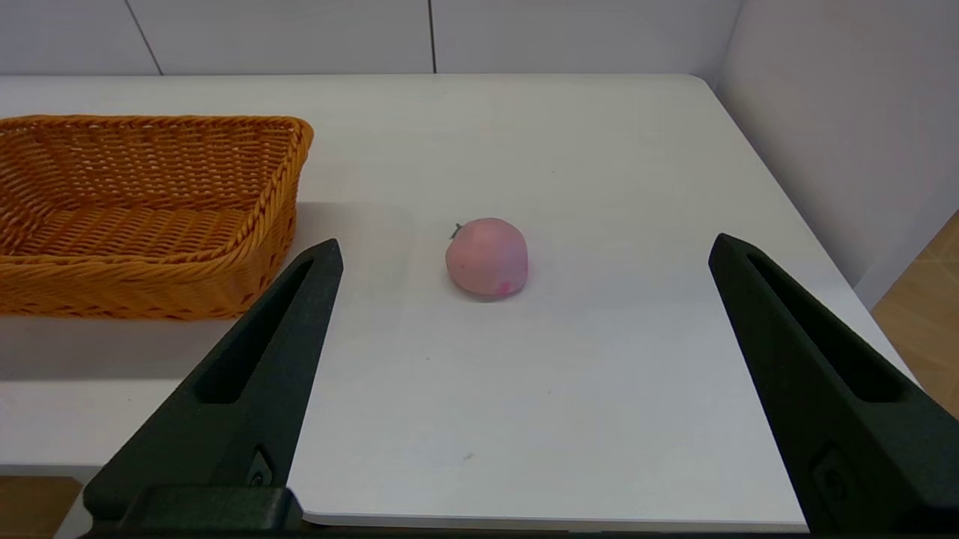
measured depth of the basket @ (142, 209)	17 inches
the peach @ (487, 257) width estimate	2 inches
depth to the peach @ (487, 257)	13 inches
